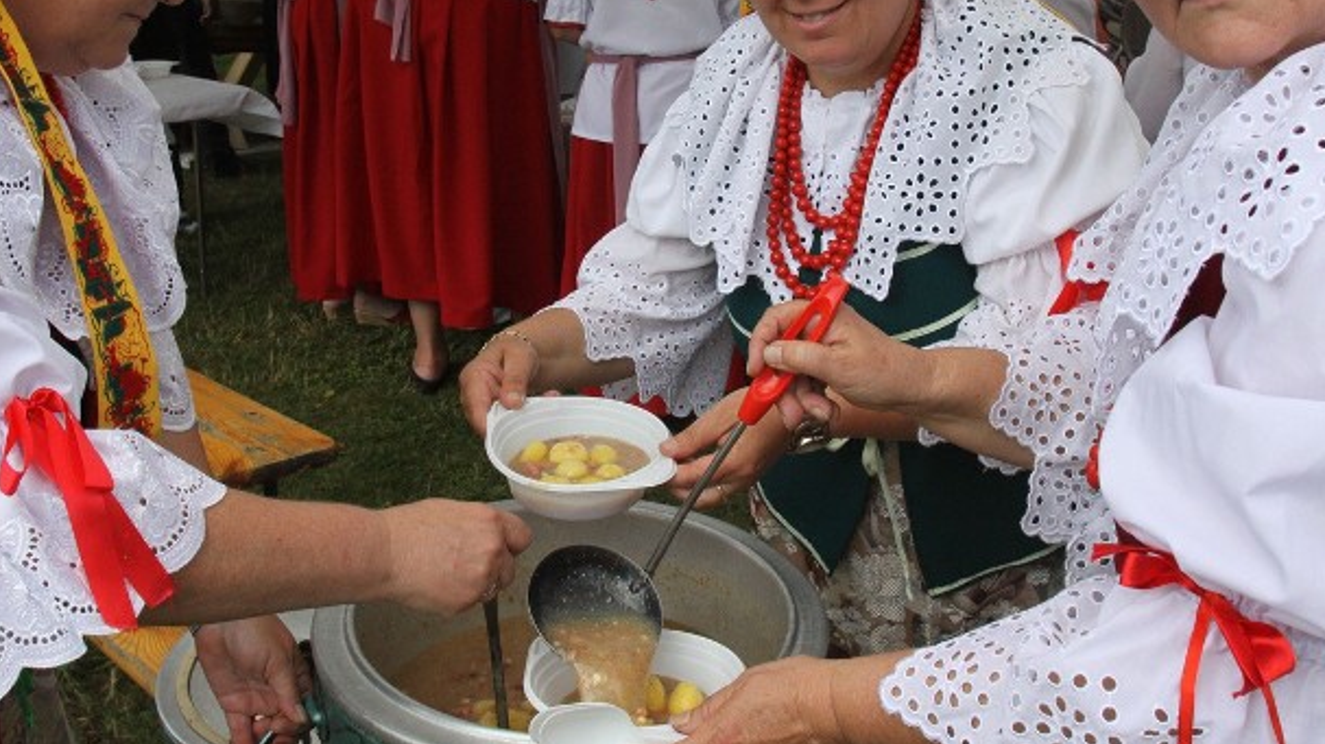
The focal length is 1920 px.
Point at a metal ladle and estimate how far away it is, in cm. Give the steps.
Location: (612, 570)
Edge pixels: (551, 644), (848, 282)
Size in the image = √((848 − 551)² + (644 − 282)²) = 468 px
Actual size ≈ 30.6 cm
Distance from the camera = focal length × actual size / size in the image = 1920 × 30.6 / 468 = 125.5 cm
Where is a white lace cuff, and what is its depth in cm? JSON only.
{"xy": [16, 566], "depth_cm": 100.0}
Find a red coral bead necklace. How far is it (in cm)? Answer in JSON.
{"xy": [800, 193], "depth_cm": 145.4}
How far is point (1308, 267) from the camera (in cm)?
89.4
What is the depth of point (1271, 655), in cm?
91.3
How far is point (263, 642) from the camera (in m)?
1.36
